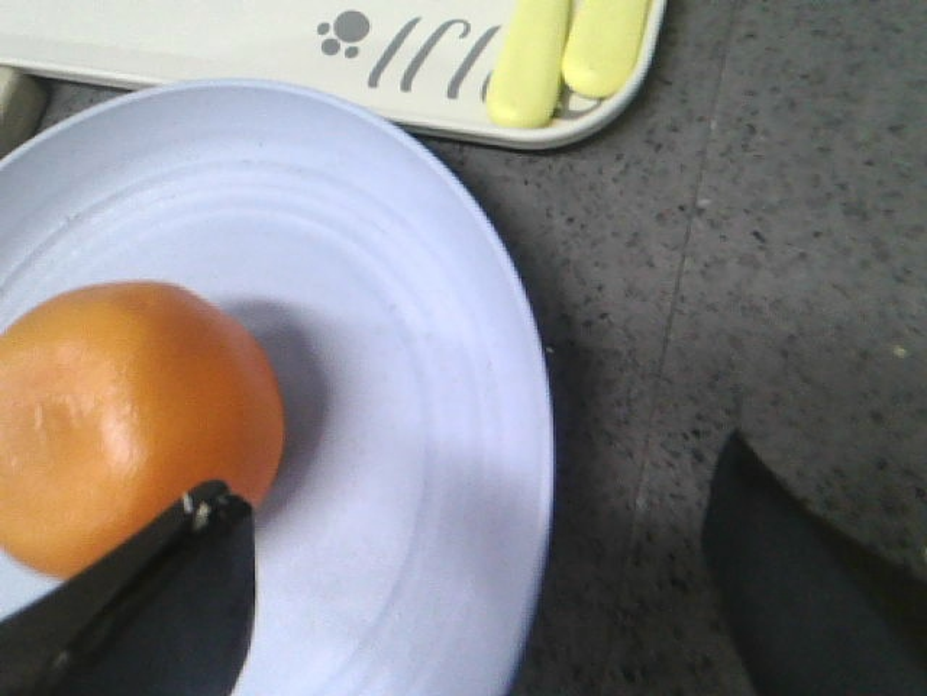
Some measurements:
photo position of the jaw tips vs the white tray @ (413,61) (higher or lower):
Lower
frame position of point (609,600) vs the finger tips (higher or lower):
Lower
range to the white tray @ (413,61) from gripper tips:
7.0 inches
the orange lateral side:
Left
